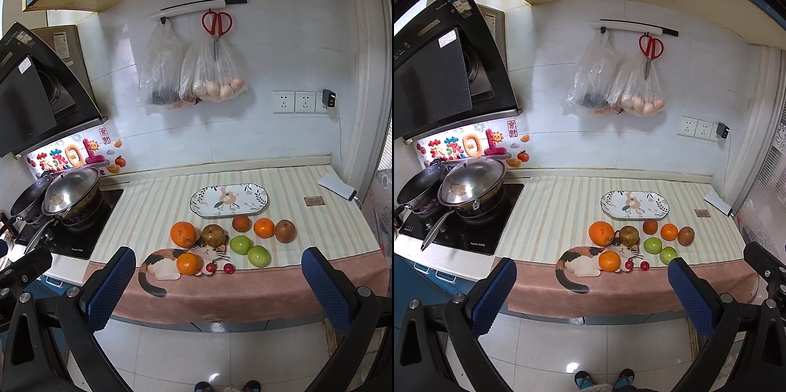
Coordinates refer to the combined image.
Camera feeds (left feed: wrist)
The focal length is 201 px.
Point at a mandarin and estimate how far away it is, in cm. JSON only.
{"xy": [264, 228], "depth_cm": 56.8}
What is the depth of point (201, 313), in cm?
50.3
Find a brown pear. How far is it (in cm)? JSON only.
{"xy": [212, 235], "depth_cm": 55.8}
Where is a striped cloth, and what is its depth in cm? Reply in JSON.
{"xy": [162, 204], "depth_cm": 76.5}
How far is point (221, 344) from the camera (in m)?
0.913
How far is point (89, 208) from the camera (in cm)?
69.1
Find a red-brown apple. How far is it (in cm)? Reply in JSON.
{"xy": [285, 231], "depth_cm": 53.4}
